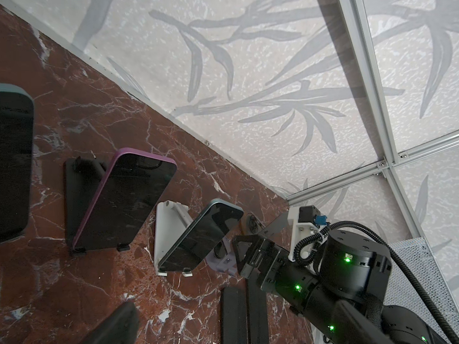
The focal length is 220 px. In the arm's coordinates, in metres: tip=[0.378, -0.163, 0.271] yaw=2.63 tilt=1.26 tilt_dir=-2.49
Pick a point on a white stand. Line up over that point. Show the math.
White stand: pixel (173, 219)
Going straight down, the gripper lands at: (42, 339)
Gap right in the image ~ 0.125 m
Gap up in the image ~ 0.177 m
Image right, in the arm's axes = (cos(yaw), sin(yaw)) = (cos(2.63), sin(2.63)) = (-0.872, 0.490)
Image up, in the arm's axes = (-sin(yaw), cos(yaw)) = (-0.490, -0.872)
Move = gap right * image right + gap up * image up = 0.125 * (-0.872, 0.490) + 0.177 * (-0.490, -0.872) = (-0.196, -0.093) m
Target = tip + move = (0.378, -0.163) + (-0.196, -0.093) = (0.182, -0.256) m
Distance to move = sqrt((-0.196)**2 + (-0.093)**2) = 0.217 m
Lined up before the move (within 0.02 m)? 0.217 >= 0.02, so no
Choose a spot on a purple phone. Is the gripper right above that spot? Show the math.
Purple phone: pixel (139, 174)
Going straight down, the gripper lands at: (42, 339)
Gap right in the image ~ -0.006 m (measured in the arm's xy plane; from this camera angle, the point appears right of the landing spot)
Gap up in the image ~ 0.134 m
Image right, in the arm's axes = (cos(yaw), sin(yaw)) = (cos(2.63), sin(2.63)) = (-0.872, 0.490)
Image up, in the arm's axes = (-sin(yaw), cos(yaw)) = (-0.490, -0.872)
Move = gap right * image right + gap up * image up = -0.006 * (-0.872, 0.490) + 0.134 * (-0.490, -0.872) = (-0.060, -0.120) m
Target = tip + move = (0.378, -0.163) + (-0.060, -0.120) = (0.318, -0.283) m
Distance to move = sqrt((-0.060)**2 + (-0.120)**2) = 0.134 m
Lined up (within 0.02 m)? 0.134 >= 0.02, so no
